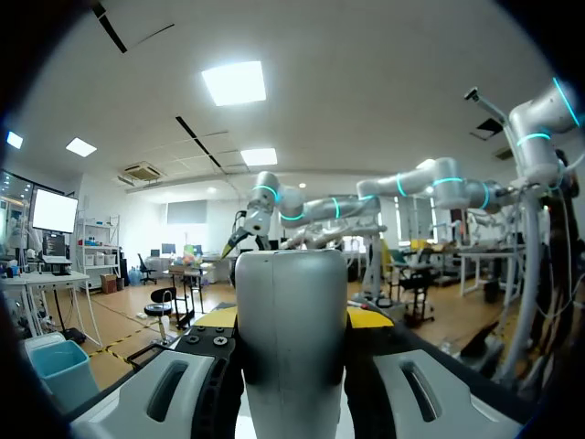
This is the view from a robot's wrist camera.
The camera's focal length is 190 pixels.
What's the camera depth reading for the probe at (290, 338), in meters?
approximately 0.07 metres

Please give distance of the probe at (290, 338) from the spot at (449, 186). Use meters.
approximately 0.71 metres

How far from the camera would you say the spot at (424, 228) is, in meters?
approximately 4.28 metres

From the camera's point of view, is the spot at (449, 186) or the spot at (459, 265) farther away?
the spot at (459, 265)

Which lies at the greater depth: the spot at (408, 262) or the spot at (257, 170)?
the spot at (257, 170)

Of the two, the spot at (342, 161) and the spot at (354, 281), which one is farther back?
the spot at (354, 281)

